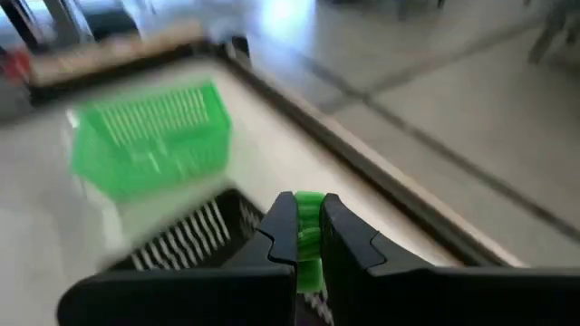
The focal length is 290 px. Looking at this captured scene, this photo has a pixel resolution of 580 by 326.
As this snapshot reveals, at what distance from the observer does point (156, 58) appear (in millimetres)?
507

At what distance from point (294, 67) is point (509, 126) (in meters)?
1.46

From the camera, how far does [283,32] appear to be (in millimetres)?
2749

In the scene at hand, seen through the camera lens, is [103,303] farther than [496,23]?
No

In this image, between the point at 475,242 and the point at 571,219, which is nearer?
the point at 475,242

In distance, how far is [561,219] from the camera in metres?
1.24

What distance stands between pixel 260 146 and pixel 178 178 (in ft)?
0.33

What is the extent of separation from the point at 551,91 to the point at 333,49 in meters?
1.55

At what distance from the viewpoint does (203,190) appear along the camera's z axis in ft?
1.02

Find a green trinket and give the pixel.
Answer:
[308, 222]

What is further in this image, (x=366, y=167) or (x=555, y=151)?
(x=555, y=151)

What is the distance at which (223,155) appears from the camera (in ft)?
1.04

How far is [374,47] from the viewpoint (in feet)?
8.07

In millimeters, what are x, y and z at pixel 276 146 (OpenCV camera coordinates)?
(-14, -17, 359)

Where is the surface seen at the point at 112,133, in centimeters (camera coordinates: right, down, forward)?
(-20.8, -3.1, 34.7)

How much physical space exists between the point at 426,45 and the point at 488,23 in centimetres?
87.8

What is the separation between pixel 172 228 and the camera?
223mm

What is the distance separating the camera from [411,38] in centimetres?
257.7
